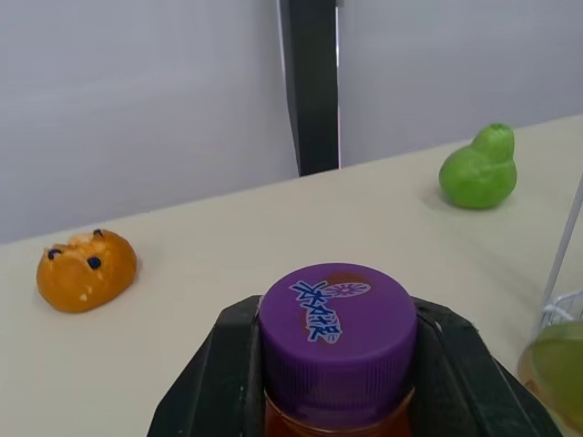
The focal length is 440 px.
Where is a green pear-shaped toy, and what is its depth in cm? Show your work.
Position in the image: (480, 174)
Opposite edges: (465, 146), (506, 198)
Size in pixels = √((506 - 465)² + (198 - 146)²) = 66 px
True size ≈ 6.8 cm
Distance = focal length · true size / size in pixels = 440 · 6.8 / 66 = 45.3 cm
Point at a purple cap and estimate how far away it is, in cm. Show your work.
Position in the image: (337, 322)
Opposite edges: (263, 346), (413, 346)
Size in pixels = 413 - 263 = 150 px
True size ≈ 2.7 cm
Distance = focal length · true size / size in pixels = 440 · 2.7 / 150 = 7.9 cm
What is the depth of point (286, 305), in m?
0.086
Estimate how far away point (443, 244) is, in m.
0.416
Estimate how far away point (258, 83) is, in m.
0.634
